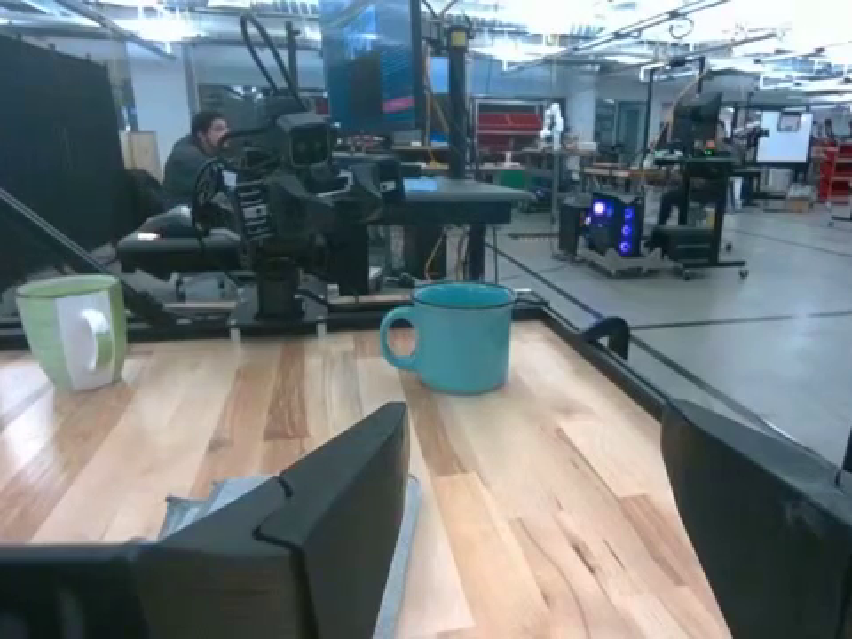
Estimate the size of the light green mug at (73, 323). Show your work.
True size ≈ 11.7 cm
Opposite edges: (66, 278), (85, 390)
Size in the image = √((85 - 66)² + (390 - 278)²) = 114 px
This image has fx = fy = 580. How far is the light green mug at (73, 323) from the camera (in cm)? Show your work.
Distance from the camera = focal length × true size / size in the image = 580 × 11.7 / 114 = 59.5 cm
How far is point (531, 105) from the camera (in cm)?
543.2
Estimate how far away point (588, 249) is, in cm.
520.4
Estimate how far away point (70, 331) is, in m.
0.55
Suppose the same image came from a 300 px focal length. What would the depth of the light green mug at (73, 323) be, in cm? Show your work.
Distance from the camera = focal length × true size / size in the image = 300 × 11.7 / 114 = 30.8 cm
